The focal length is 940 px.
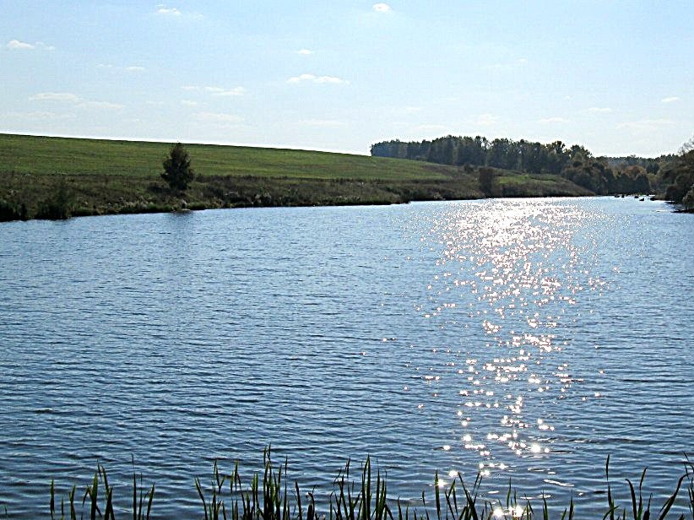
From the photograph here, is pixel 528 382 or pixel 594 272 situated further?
pixel 594 272

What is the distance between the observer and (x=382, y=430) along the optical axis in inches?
736

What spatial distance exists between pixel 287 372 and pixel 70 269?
86.2ft

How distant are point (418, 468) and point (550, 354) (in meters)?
11.8

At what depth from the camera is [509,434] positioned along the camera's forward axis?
18616 millimetres

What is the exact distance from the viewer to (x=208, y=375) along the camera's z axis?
24.1 m

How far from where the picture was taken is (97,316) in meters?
33.6

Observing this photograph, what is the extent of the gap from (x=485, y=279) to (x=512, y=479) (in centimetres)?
3141

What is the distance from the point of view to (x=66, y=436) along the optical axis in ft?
60.8

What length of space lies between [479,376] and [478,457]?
7100 mm

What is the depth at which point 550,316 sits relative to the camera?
34.3 meters

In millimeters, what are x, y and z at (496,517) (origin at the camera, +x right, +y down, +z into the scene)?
(2209, 3804, 13814)

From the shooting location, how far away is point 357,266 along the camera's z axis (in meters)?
51.8

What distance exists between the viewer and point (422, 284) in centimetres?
4386

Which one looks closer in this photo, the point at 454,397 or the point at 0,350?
the point at 454,397

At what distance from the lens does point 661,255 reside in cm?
5812

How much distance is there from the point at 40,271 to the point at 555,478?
3587cm

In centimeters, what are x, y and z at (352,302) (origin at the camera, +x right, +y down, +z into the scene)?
(23, 168, 3722)

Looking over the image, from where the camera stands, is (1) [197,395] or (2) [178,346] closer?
(1) [197,395]

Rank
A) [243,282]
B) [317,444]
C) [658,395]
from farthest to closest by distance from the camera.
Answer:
[243,282], [658,395], [317,444]

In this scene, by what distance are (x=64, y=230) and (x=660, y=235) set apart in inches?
1887

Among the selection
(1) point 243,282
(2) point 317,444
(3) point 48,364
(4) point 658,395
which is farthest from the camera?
(1) point 243,282

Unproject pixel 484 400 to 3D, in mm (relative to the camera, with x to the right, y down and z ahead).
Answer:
(3161, 3240, 21598)
